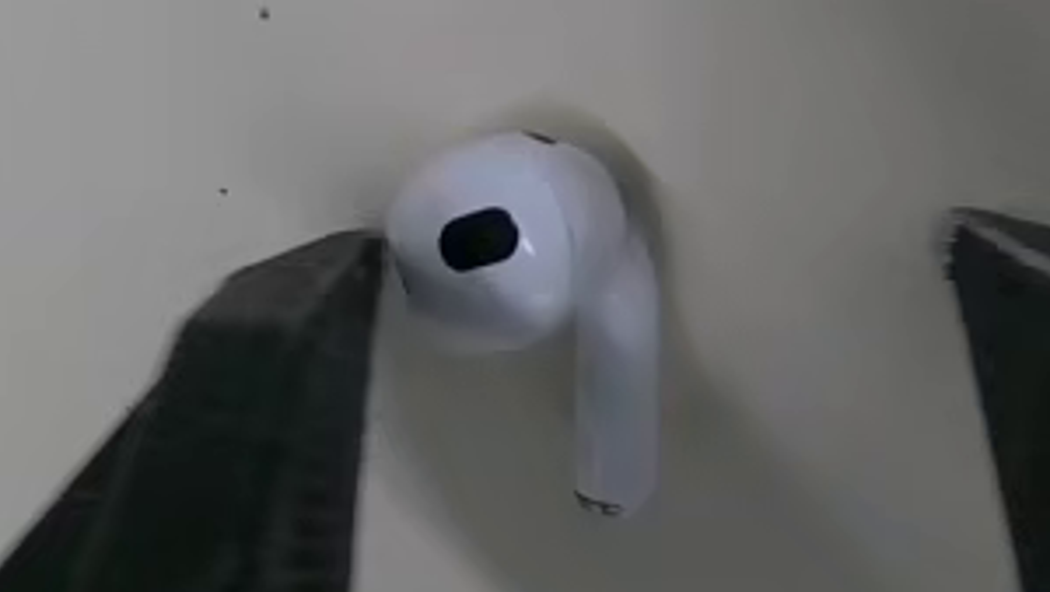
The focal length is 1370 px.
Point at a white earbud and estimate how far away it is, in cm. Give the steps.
Position in the image: (516, 239)
Edges: (439, 158), (656, 406)
Size in pixels = √((656 − 439)² + (406 − 158)²) = 330 px
True size ≈ 2.5 cm
Distance = focal length × true size / size in pixels = 1370 × 2.5 / 330 = 10.4 cm
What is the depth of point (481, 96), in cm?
10.3
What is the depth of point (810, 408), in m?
0.11
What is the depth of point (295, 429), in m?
0.07
